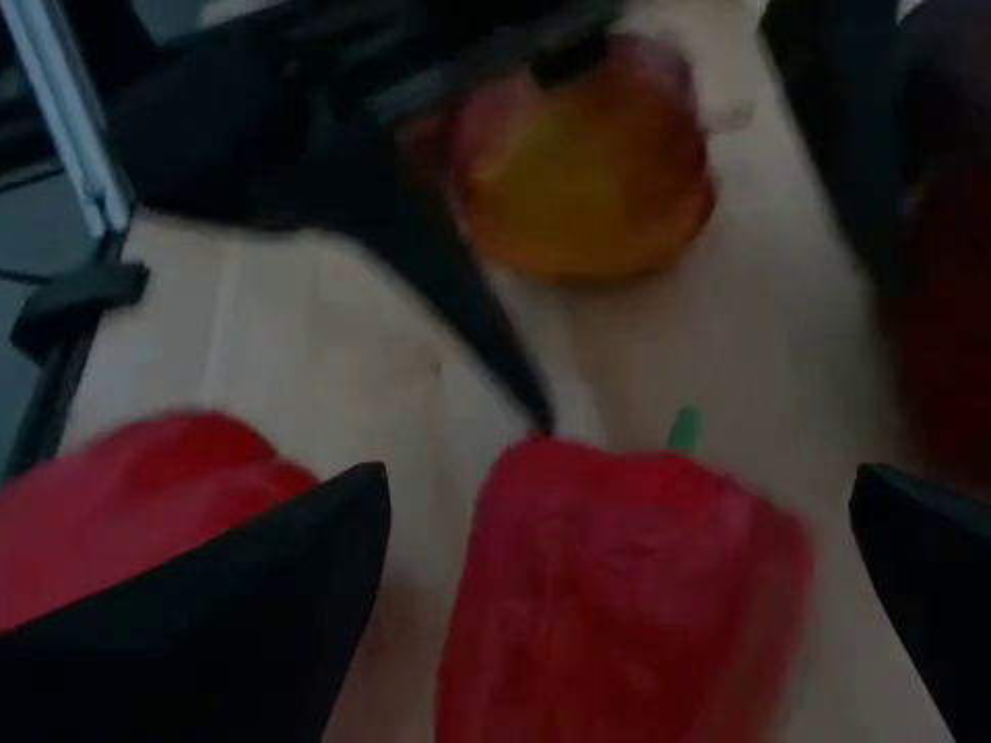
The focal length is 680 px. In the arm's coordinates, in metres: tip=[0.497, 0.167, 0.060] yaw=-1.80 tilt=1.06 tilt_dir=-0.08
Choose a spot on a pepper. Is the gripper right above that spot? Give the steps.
Pepper: pixel (622, 599)
Going straight down, the gripper lands at: (646, 532)
Offset right in the picture ≈ -0.006 m
Offset up in the picture ≈ -0.012 m
Picture right, in the arm's axes = (cos(yaw), sin(yaw)) = (cos(-1.80), sin(-1.80)) = (-0.227, -0.974)
Picture up, in the arm's axes = (-sin(yaw), cos(yaw)) = (0.974, -0.227)
Move = offset right × picture right + offset up × picture up = -0.006 × (-0.227, -0.974) + (-0.012) × (0.974, -0.227) = (-0.010, 0.009) m
Goal = tip + move = (0.497, 0.167) + (-0.010, 0.009) = (0.487, 0.176) m
Distance to move = √((-0.010)² + 0.009²) = 0.013 m
Lined up (within 0.02 m)? 0.013 < 0.02, so yes
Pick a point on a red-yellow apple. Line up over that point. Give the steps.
Red-yellow apple: pixel (581, 178)
Going straight down, the gripper lands at: (646, 532)
Offset right in the picture ≈ -0.010 m
Offset up in the picture ≈ 0.110 m
Picture right, in the arm's axes = (cos(yaw), sin(yaw)) = (cos(-1.80), sin(-1.80)) = (-0.227, -0.974)
Picture up, in the arm's axes = (-sin(yaw), cos(yaw)) = (0.974, -0.227)
Move = offset right × picture right + offset up × picture up = -0.010 × (-0.227, -0.974) + 0.110 × (0.974, -0.227) = (0.109, -0.015) m
Goal = tip + move = (0.497, 0.167) + (0.109, -0.015) = (0.606, 0.152) m
Distance to move = √(0.109² + (-0.015)²) = 0.110 m
Lined up before the move (within 0.02 m)? 0.110 ≥ 0.02, so no
